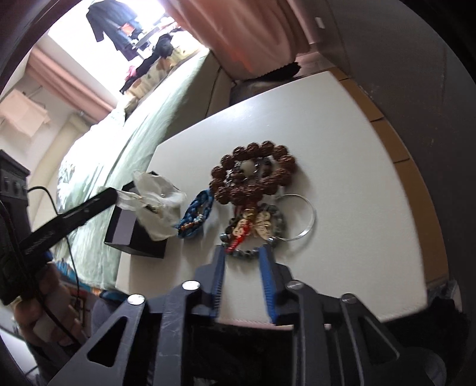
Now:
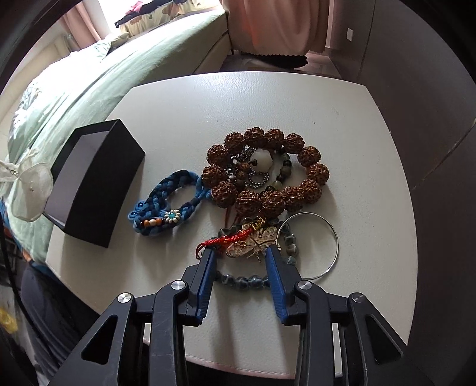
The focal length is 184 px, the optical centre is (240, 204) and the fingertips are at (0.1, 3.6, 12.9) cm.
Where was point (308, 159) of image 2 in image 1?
[277, 155]
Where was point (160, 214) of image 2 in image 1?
[192, 221]
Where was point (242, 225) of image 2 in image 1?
[244, 214]
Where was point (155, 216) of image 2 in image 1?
[188, 222]
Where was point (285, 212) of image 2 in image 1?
[266, 196]
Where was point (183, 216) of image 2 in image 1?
[204, 216]
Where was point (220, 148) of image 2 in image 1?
[217, 168]
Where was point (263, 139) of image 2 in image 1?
[244, 153]
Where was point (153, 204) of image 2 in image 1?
[187, 218]
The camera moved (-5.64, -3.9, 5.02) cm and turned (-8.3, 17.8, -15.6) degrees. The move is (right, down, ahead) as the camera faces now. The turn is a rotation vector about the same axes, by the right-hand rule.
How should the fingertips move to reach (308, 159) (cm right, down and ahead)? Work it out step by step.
In image 1: (277, 155)
Lens distortion: small
Without the rotation = (277, 155) rotated by (8.3, -17.8, 15.6) degrees = (236, 131)
Disparity in x = 236 − 308 = -72 px
Pixels from centre = 236 − 240 = -4 px
Depth = (focal length × move right − pixels from centre × move ahead) / disparity = (184 × (-5.64) − (-4) × 5.02) / (-72) = (-1037.76 − (-20.08)) / (-72) = -1017.68 / (-72) = 14.1 cm
Right of the camera ≈ 5.6 cm
Down from the camera ≈ -3.7 cm
Offset = (right, down, depth) − fingertips = (5.6, -3.7, 14.1) − (0.1, 3.6, 12.9) = (5.5, -7.3, 1.2) cm
Between the fingers? no
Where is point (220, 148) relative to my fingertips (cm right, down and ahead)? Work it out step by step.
In image 1: (217, 168)
Lens distortion: small
Without the rotation = (217, 168) rotated by (8.3, -17.8, 15.6) degrees = (169, 121)
Disparity in x = 169 − 220 = -51 px
Pixels from centre = 169 − 240 = -71 px
Depth = (focal length × move right − pixels from centre × move ahead) / disparity = (184 × (-5.64) − (-71) × 5.02) / (-51) = (-1037.76 − (-356.42)) / (-51) = -681.34 / (-51) = 13.4 cm
Right of the camera ≈ -1.6 cm
Down from the camera ≈ -4.2 cm
Offset = (right, down, depth) − fingertips = (-1.6, -4.2, 13.4) − (0.1, 3.6, 12.9) = (-1.7, -7.8, 0.5) cm
Between the fingers? no
